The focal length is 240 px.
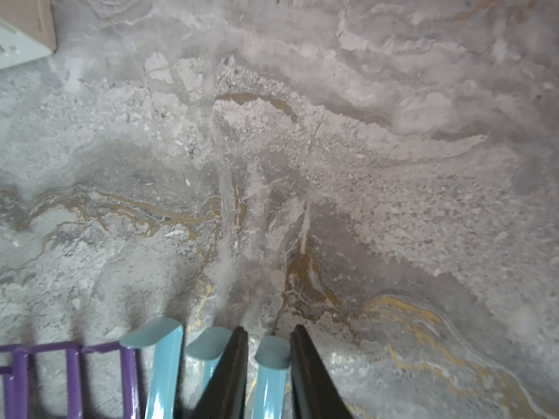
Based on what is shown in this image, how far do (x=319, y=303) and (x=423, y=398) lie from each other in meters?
0.061

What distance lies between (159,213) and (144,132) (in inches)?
1.55

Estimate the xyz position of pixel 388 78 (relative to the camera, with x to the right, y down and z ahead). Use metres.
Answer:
(0.049, -0.056, 0.107)

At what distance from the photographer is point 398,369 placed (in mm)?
112

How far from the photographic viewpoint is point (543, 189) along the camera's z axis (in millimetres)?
104

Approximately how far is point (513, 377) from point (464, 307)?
35 millimetres

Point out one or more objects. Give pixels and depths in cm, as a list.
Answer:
- light blue fork (270, 374): 11.2 cm

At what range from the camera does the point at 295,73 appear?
11.0 centimetres

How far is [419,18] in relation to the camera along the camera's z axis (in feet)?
0.344

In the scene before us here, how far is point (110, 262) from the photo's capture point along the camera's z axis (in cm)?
12.2

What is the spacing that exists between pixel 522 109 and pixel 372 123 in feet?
0.202

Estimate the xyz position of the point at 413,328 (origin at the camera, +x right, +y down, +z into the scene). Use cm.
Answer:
(6.2, 5.1, 11.1)

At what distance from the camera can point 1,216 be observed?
0.414ft

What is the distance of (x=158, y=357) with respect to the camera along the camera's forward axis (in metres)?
0.117

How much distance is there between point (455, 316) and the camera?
109 millimetres
